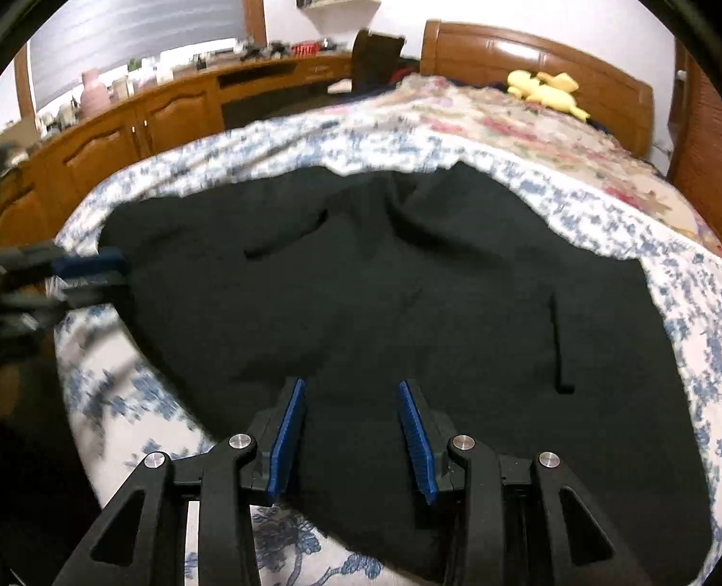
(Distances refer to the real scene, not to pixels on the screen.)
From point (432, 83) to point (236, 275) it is 139.5 centimetres.
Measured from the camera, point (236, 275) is 17.4 centimetres away.
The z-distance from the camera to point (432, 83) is 107.8 centimetres.
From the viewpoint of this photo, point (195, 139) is 84.8 centimetres away.
